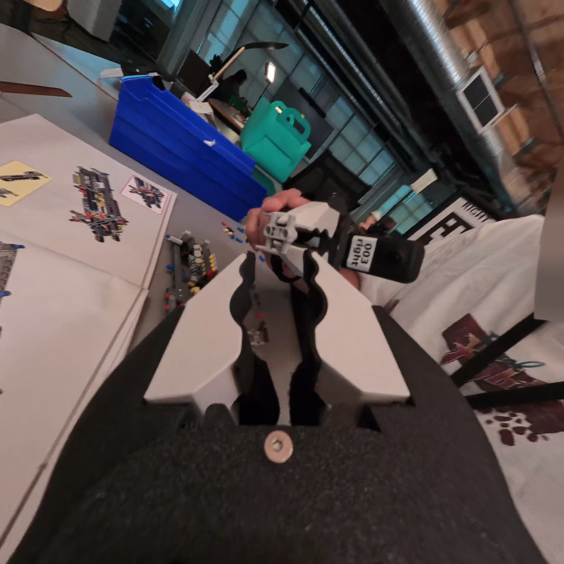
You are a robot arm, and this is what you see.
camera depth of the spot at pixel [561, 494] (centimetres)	21.2
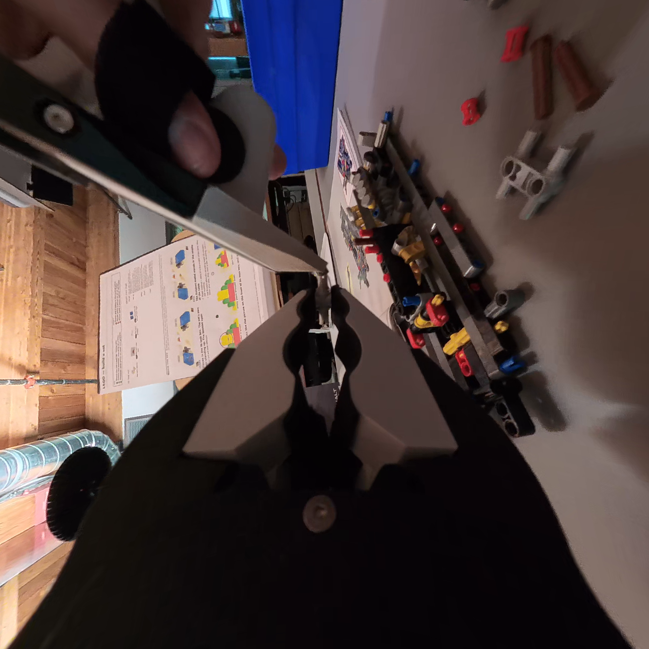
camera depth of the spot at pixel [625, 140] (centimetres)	7.6
